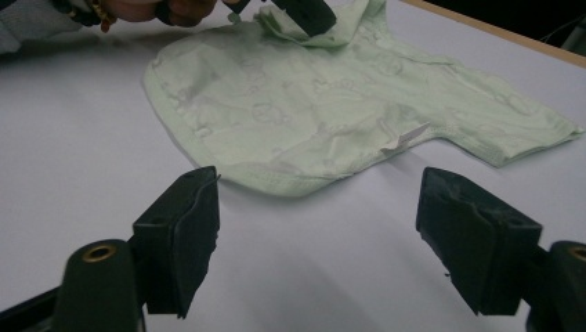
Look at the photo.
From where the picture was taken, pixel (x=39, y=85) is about 0.22 m away.
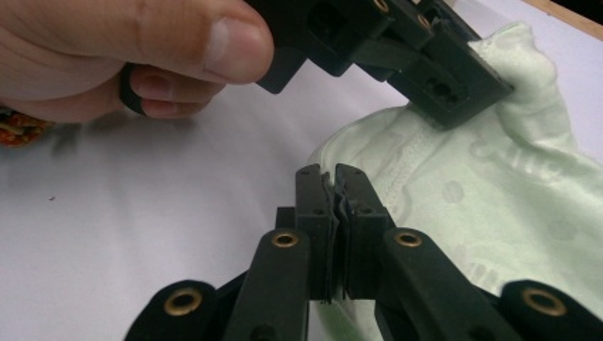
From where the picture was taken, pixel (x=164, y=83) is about 0.12 m away.
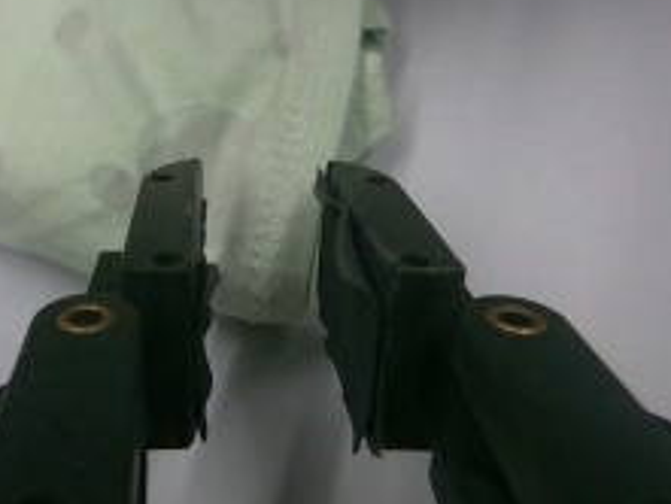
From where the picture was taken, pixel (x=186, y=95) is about 0.11 m away.
